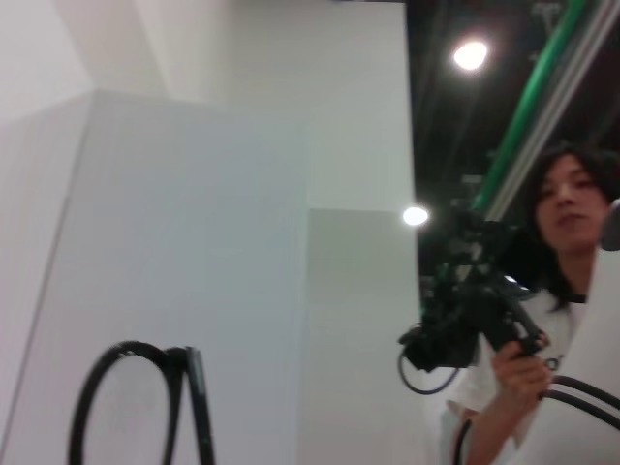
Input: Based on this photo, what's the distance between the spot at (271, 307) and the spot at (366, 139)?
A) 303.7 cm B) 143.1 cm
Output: B) 143.1 cm
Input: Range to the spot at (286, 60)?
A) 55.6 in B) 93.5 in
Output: B) 93.5 in
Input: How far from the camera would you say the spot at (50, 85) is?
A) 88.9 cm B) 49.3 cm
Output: A) 88.9 cm
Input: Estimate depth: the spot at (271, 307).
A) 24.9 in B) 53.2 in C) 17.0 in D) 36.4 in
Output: D) 36.4 in
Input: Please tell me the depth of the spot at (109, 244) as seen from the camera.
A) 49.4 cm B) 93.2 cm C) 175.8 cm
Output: B) 93.2 cm
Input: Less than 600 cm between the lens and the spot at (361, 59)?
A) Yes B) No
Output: A) Yes
